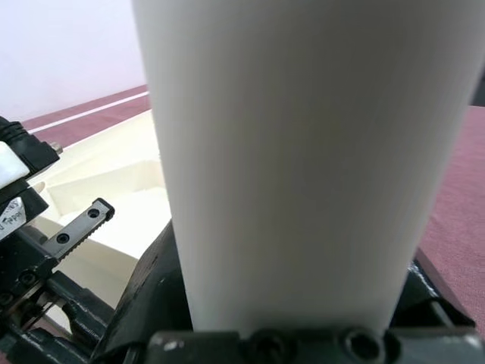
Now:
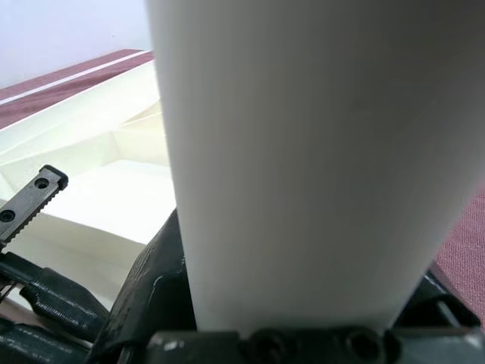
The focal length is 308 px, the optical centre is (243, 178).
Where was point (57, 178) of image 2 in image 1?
[106, 210]
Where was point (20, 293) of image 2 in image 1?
[62, 309]
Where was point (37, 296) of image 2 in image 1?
[76, 314]
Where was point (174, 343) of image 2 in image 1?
on the gripper
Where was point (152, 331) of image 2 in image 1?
on the gripper
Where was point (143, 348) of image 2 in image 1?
on the gripper
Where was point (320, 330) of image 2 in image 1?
on the gripper
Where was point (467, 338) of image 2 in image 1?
on the gripper
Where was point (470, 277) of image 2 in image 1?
out of view
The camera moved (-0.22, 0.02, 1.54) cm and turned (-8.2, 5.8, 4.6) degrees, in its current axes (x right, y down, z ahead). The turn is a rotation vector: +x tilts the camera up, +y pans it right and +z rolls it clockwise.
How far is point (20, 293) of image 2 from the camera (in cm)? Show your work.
Same point in image 1: (62, 309)
Lens distortion: small
Without the rotation = (62, 309) rotated by (8.2, -5.8, -4.6) degrees = (38, 281)
Parallax in x = 38 - 20 = 18 px
Pixels from centre = 38 - 243 = -205 px
Depth = (focal length * move right - pixels from centre * move ahead) / parallax = (308 * (-0.22) - (-205) * 1.54) / 18 = (-67.76 - (-315.7)) / 18 = 247.94 / 18 = 13.8 cm
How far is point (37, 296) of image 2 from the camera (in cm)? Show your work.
Same point in image 1: (76, 314)
Lens distortion: small
Without the rotation = (76, 314) rotated by (8.2, -5.8, -4.6) degrees = (54, 284)
Parallax in x = 54 - 37 = 17 px
Pixels from centre = 54 - 243 = -189 px
Depth = (focal length * move right - pixels from centre * move ahead) / parallax = (308 * (-0.22) - (-189) * 1.54) / 17 = (-67.76 - (-291.06)) / 17 = 223.3 / 17 = 13.1 cm
